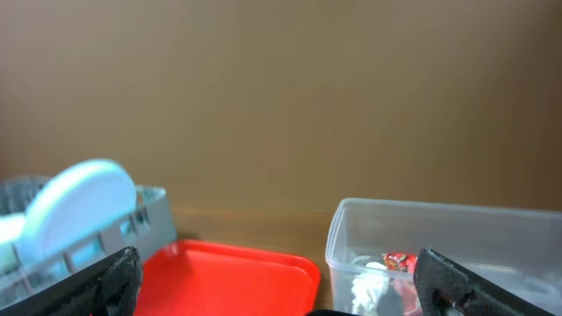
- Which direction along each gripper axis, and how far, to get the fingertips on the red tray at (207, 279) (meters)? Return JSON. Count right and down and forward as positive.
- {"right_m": -0.115, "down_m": 0.296, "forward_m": 0.259}
